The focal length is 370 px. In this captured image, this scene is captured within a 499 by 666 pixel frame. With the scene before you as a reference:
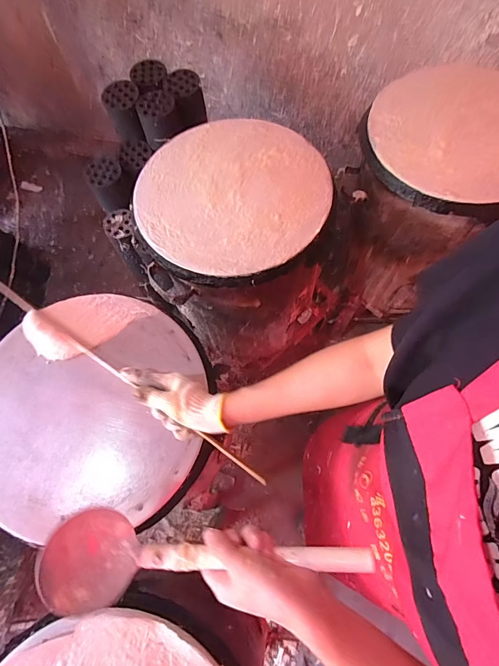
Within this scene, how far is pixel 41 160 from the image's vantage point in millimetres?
1812

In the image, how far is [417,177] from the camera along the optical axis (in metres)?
0.718

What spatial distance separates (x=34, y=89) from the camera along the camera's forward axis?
1.624 meters

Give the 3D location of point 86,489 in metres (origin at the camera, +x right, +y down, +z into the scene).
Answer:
(-0.238, 0.228, 0.541)

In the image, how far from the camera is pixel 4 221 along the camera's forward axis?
68.58 inches

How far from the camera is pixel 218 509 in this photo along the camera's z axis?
131.3 centimetres

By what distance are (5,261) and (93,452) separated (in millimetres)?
1249

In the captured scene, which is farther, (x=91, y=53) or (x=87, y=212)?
(x=87, y=212)

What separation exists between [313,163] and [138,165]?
0.567 meters

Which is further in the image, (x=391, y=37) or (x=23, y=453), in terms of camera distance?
(x=391, y=37)

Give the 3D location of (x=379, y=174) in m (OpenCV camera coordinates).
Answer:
(0.266, -0.325, 0.754)

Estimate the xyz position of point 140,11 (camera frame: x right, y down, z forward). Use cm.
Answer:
(-35.4, -104.3, 119.9)

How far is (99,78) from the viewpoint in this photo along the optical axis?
1458mm

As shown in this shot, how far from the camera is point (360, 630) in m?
0.311

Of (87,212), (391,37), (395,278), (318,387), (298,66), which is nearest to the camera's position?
(318,387)

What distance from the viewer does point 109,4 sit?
120.0 centimetres

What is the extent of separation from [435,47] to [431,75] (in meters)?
0.471

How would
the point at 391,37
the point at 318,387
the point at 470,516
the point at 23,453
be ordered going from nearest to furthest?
the point at 470,516, the point at 318,387, the point at 23,453, the point at 391,37

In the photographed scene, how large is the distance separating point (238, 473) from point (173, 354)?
85.3 cm

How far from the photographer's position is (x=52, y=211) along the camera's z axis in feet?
5.752

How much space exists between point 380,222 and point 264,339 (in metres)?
0.400

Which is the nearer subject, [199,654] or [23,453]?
[199,654]

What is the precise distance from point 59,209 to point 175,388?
5.386ft
